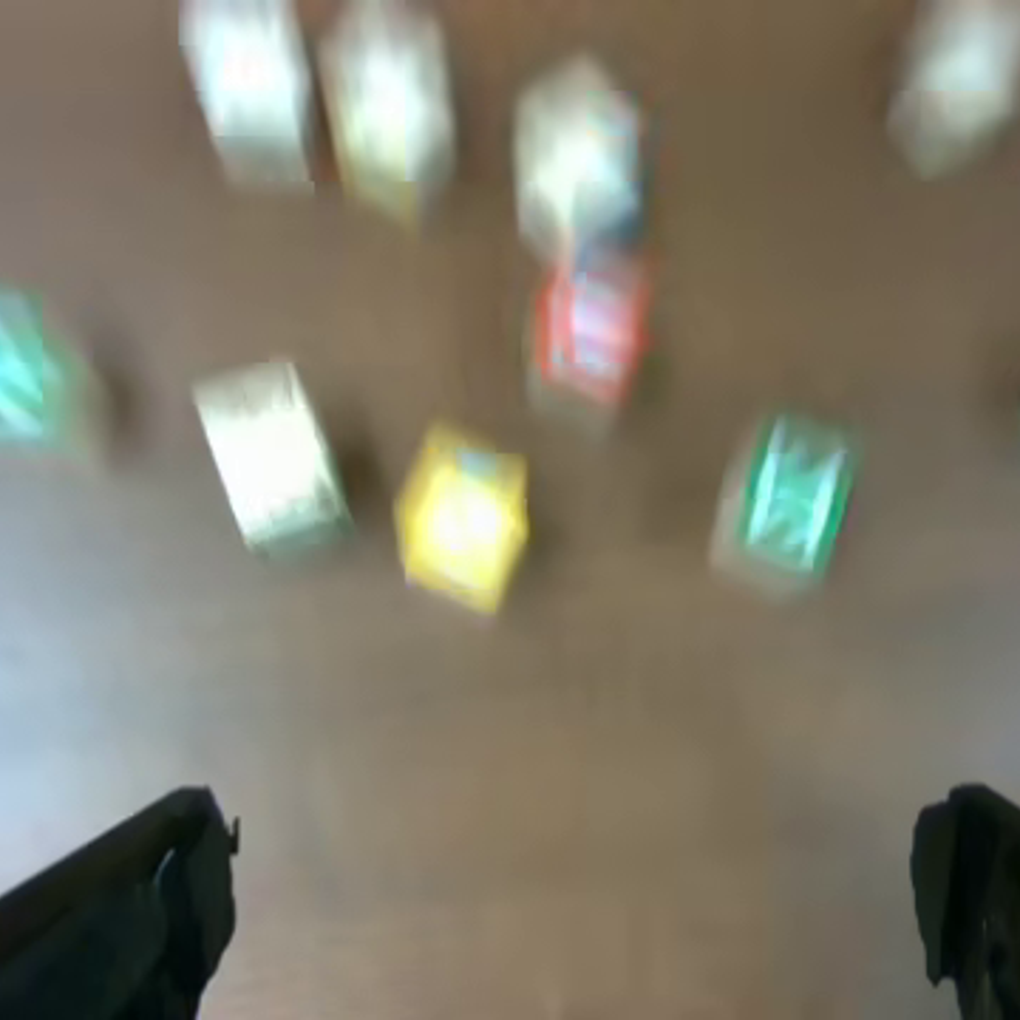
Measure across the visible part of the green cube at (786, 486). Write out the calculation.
True size ≈ 6.3 cm
Edge pixels: (753, 588), (809, 419)
Size in the image = √((809 − 753)² + (588 − 419)²) = 178 px
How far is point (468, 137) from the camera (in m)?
0.330
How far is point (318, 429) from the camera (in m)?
0.276
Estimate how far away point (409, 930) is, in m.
0.267
